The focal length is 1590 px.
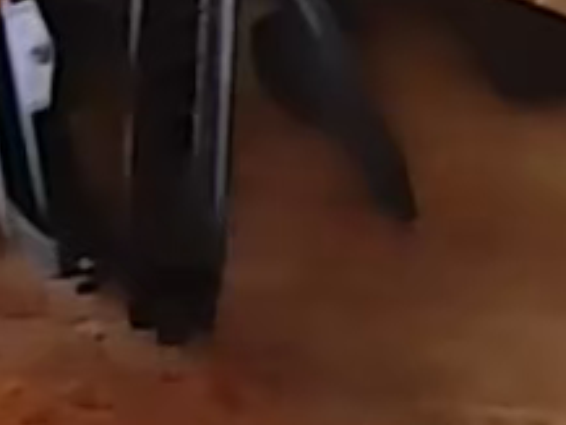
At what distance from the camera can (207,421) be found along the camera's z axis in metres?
0.29

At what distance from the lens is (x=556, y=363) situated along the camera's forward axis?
0.977ft

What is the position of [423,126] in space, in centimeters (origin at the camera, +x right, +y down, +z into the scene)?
(2.7, -1.6, 30.1)

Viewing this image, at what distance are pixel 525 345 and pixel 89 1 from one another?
0.10 meters

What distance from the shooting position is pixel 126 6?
29.0cm

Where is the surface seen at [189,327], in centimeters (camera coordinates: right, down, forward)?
(-1.7, 2.1, 29.0)

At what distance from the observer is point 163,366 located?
0.969ft

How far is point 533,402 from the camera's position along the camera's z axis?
29.6cm

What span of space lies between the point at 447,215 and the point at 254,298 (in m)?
0.04

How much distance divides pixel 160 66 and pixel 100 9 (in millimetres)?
15

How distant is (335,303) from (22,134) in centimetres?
6.5

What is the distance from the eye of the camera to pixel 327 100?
11.60 inches

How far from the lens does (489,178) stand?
0.992 ft

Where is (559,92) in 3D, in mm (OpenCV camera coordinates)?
(54, -23, 307)

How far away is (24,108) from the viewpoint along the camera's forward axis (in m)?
0.29

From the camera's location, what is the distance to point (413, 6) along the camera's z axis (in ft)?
0.99

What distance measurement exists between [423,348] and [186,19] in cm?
7.5
